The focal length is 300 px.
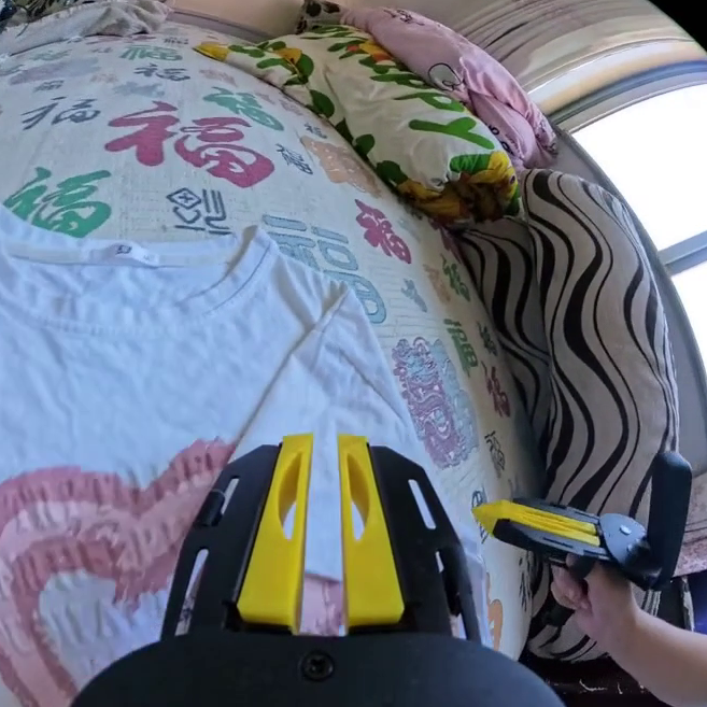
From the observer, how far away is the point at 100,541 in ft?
0.37

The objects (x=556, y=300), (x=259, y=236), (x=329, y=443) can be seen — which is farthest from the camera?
(x=556, y=300)

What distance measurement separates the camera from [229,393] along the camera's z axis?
0.22 meters

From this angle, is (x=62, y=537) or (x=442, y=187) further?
(x=442, y=187)

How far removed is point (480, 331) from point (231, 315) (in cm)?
63.1

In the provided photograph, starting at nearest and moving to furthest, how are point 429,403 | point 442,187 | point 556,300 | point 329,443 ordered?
point 329,443 < point 429,403 < point 556,300 < point 442,187

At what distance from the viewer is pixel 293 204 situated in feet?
1.33

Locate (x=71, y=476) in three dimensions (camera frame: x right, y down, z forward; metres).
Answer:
(-0.169, 0.062, 0.120)

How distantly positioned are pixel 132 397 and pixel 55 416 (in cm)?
5.6

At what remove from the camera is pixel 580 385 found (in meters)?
0.51

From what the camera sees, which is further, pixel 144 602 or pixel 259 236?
pixel 259 236

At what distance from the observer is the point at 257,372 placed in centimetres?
24.6

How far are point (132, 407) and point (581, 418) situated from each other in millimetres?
677

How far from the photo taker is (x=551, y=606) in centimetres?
39.7

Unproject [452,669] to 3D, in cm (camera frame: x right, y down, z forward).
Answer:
(2.1, 5.5, 3.3)

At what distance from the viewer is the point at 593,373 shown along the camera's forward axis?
492 millimetres

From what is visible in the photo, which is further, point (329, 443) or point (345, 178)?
point (345, 178)

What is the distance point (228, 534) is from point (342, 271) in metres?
0.37

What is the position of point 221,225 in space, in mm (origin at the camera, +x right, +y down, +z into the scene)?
(-135, -143, 297)

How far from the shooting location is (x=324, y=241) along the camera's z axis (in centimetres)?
41.1

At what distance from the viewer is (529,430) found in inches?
28.45

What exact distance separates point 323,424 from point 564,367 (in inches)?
21.44

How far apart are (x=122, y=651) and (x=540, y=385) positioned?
922mm
